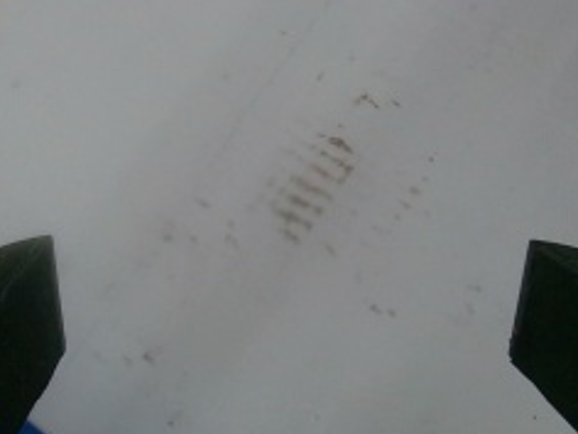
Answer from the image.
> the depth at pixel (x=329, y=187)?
About 34.0 cm
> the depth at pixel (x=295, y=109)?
About 34.8 cm
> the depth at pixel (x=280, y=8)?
About 35.9 cm
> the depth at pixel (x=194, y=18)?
About 35.9 cm
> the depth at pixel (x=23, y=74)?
About 35.6 cm
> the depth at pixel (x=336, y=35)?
About 35.6 cm
